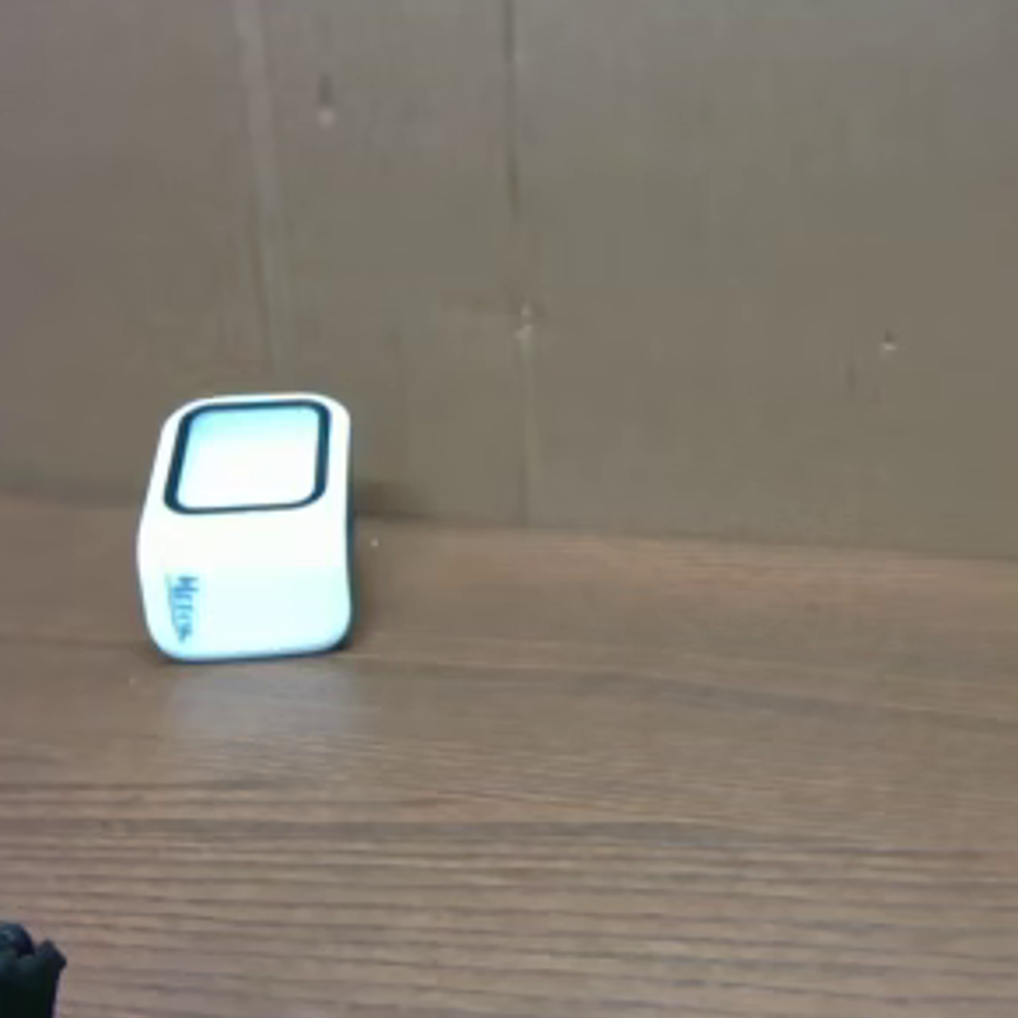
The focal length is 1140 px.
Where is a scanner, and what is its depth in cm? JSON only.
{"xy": [253, 526], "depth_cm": 50.3}
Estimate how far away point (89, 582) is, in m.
0.592
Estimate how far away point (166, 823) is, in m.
0.410
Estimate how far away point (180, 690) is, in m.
0.494
